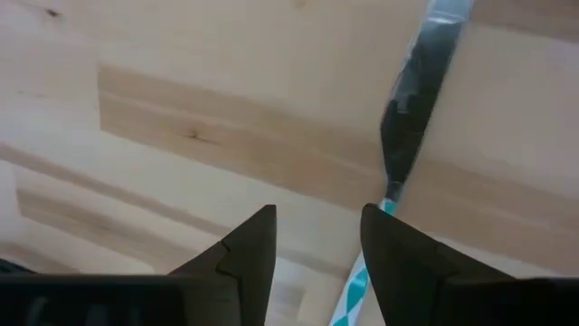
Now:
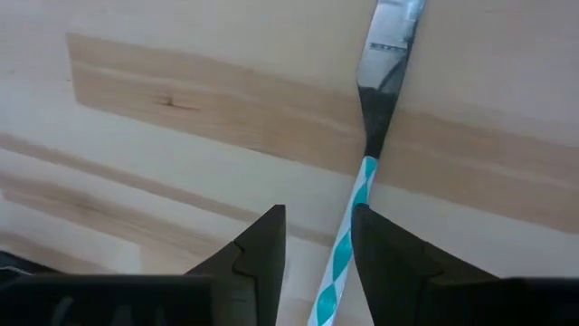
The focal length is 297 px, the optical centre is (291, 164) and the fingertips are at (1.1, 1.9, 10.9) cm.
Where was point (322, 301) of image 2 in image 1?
out of view
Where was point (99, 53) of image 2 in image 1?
[127, 85]
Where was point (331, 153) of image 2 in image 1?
[351, 193]
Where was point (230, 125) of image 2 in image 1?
[253, 160]
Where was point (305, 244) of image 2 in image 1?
[318, 276]
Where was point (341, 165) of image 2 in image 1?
[359, 204]
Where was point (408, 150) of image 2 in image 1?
[425, 193]
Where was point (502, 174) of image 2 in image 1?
[510, 220]
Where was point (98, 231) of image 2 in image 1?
[107, 248]
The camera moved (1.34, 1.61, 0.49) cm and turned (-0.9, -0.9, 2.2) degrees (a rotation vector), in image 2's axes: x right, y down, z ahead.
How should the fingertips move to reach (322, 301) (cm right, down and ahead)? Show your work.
Same point in image 1: out of view, so can't triangulate
Depth by eye ~ 17.1 cm
Right of the camera = (x - centre x) * depth / focal length = (322 - 291) * 17.1 / 297 = 1.8 cm
Down from the camera = (y - centre y) * depth / focal length = (301 - 164) * 17.1 / 297 = 7.9 cm
Offset = (right, down, depth) - fingertips = (1.8, 7.9, 17.1) - (1.1, 1.9, 10.9) = (0.7, 6.0, 6.2) cm
Between the fingers? no
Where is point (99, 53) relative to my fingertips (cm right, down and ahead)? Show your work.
Same point in image 1: (127, 85)
Lens distortion: small
Without the rotation = (127, 85) rotated by (0.9, 0.9, -2.2) degrees = (129, 87)
Shift in y = 87 - 53 = 34 px
Pixels from centre = 87 - 164 = -77 px
Depth = (focal length * move down - pixels from centre * move ahead) / shift = (297 * 1.61 - (-77) * 0.49) / 34 = (478.17 - (-37.73)) / 34 = 515.9 / 34 = 15.2 cm
Right of the camera ~ -10.0 cm
Down from the camera ~ -5.8 cm
Offset = (right, down, depth) - fingertips = (-10.0, -5.8, 15.2) - (1.1, 1.9, 10.9) = (-11.1, -7.7, 4.3) cm
Between the fingers? no
